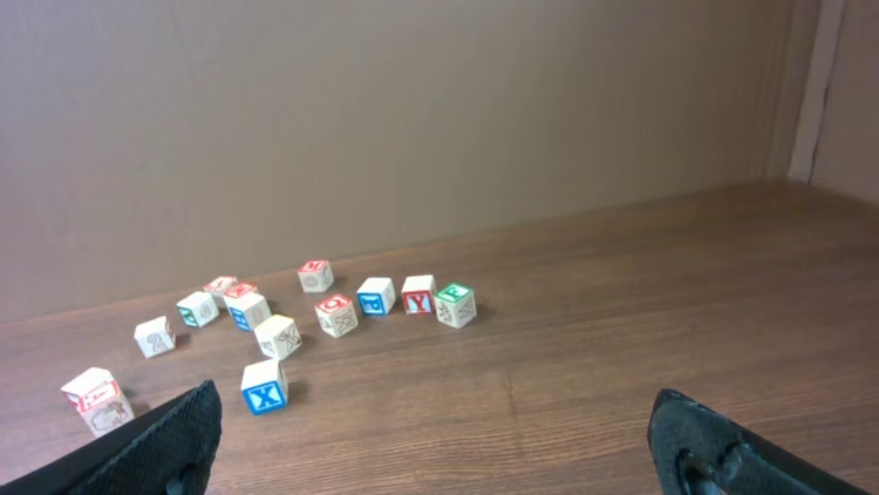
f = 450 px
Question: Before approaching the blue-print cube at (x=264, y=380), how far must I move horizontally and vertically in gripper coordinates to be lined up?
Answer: Left 14.3 centimeters; down 18.2 centimeters

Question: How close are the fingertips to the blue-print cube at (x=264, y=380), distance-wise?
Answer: Roughly 31.5 centimeters

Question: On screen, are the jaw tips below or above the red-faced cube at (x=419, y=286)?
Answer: Below

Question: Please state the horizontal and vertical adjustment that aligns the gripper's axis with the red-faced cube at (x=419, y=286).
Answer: Left 1.9 centimeters; down 16.0 centimeters

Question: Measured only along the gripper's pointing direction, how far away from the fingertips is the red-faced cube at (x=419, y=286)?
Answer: Roughly 33.3 centimeters

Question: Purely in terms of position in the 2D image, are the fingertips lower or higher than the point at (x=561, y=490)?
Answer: Higher

